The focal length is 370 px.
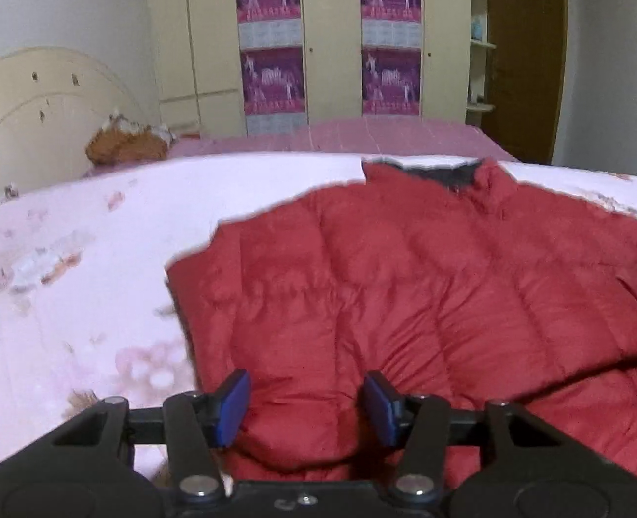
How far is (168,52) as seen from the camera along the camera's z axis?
191.1cm

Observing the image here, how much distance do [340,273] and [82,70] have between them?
1.655 meters

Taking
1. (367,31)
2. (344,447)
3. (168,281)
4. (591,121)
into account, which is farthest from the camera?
(591,121)

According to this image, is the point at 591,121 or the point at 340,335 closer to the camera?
the point at 340,335

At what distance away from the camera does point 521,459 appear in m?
0.061

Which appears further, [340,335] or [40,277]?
[40,277]

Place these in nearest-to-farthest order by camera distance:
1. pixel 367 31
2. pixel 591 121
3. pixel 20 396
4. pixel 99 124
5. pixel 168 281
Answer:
pixel 20 396 → pixel 168 281 → pixel 99 124 → pixel 367 31 → pixel 591 121

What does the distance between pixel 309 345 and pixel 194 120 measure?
2.375 metres

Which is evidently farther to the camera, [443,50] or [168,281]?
[443,50]

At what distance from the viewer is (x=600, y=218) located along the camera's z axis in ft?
1.103

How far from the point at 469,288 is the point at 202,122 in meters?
2.362

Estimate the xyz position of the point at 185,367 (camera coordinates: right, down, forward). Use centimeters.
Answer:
(-7.2, 5.8, 18.4)

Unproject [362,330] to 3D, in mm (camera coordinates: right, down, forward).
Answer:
(20, 33, 166)

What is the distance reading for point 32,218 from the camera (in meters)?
0.378

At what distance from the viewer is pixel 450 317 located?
0.169 meters

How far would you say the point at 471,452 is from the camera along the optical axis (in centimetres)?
11.5

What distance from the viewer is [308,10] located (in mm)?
1862

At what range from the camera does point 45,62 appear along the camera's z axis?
3.071 feet

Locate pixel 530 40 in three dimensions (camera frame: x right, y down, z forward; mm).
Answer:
(1733, -1847, 2255)

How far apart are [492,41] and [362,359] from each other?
10.152ft

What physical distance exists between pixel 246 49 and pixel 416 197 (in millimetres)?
2124

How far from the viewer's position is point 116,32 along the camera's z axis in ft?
4.709

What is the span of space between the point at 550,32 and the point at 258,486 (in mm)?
3535
